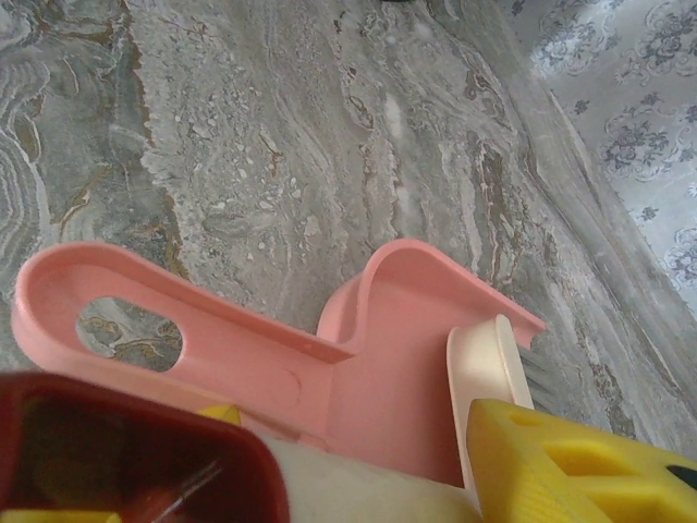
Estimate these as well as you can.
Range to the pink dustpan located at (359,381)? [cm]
15.3 cm.
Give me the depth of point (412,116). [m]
0.254 m.
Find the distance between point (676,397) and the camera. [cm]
30.0 cm.
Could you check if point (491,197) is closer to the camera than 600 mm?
Yep.
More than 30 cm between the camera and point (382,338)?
Nope.
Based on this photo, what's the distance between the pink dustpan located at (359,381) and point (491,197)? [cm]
16.5 cm.
